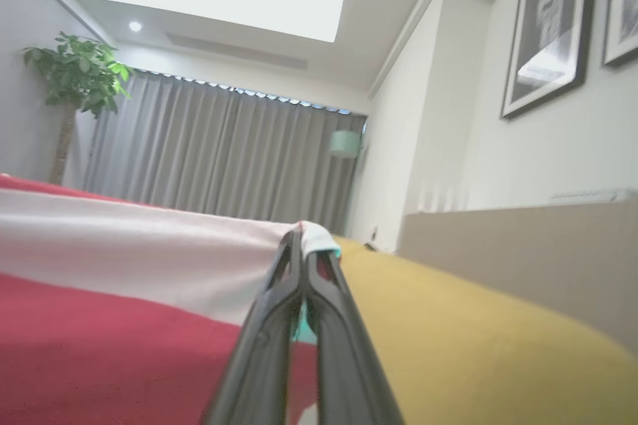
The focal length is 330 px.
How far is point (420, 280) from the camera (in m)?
0.730
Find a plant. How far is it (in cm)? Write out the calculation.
Pixel: (81, 70)
Endpoints: (68, 101), (86, 37)
Size in pixels = √((86 - 68)² + (101 - 37)²) = 66 px
True size ≈ 57.6 cm
Depth = focal length × true size / size in pixels = 330 × 57.6 / 66 = 288.0 cm
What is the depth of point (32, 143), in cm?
277.7
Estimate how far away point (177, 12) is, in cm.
288.6
